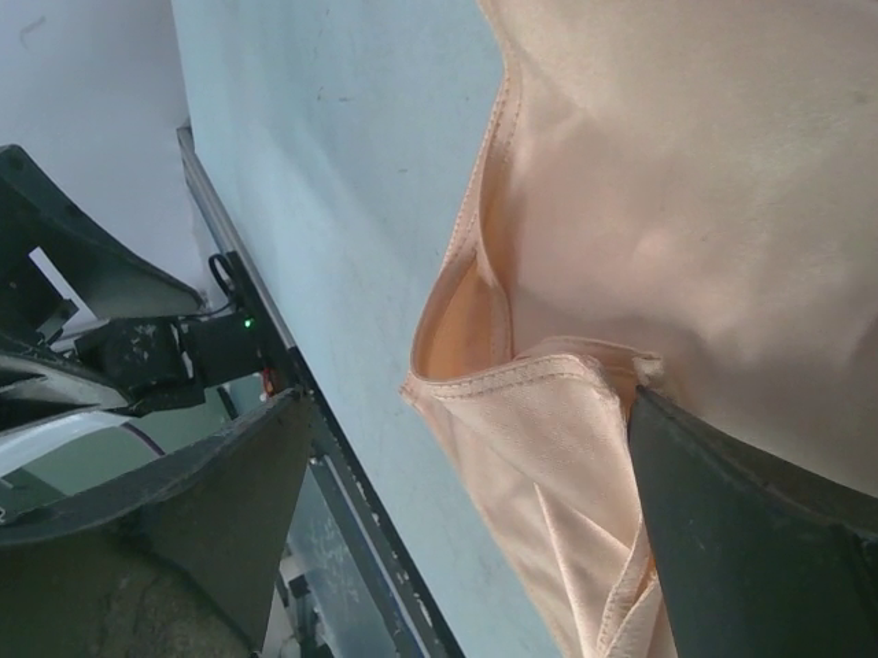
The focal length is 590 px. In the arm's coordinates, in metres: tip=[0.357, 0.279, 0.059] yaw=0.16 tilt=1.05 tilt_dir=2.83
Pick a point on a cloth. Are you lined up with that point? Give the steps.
Cloth: at (753, 226)
Spot straight below the gripper: (554, 364)
Error right in the picture ≈ 0.038 m
Error up in the picture ≈ 0.047 m
Picture right, in the arm's axes = (cos(yaw), sin(yaw)) = (cos(0.16), sin(0.16)) = (0.987, 0.159)
Picture up, in the arm's axes = (-sin(yaw), cos(yaw)) = (-0.159, 0.987)
Move = error right · picture right + error up · picture up = 0.038 · (0.987, 0.159) + 0.047 · (-0.159, 0.987) = (0.030, 0.052) m
Target = tip + move = (0.357, 0.279) + (0.030, 0.052) = (0.387, 0.331) m
Distance to move = √(0.030² + 0.052²) = 0.060 m
Lined up (within 0.02 m)? 0.060 ≥ 0.02, so no
